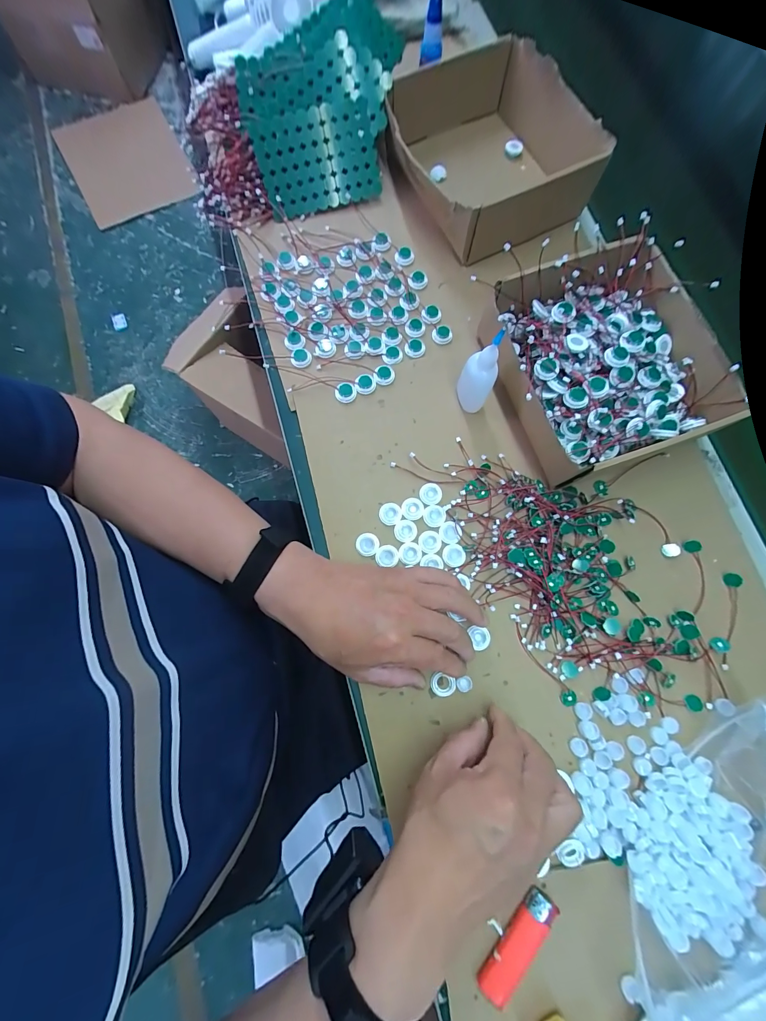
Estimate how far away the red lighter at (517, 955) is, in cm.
29.2
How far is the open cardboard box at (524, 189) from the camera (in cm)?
44.1
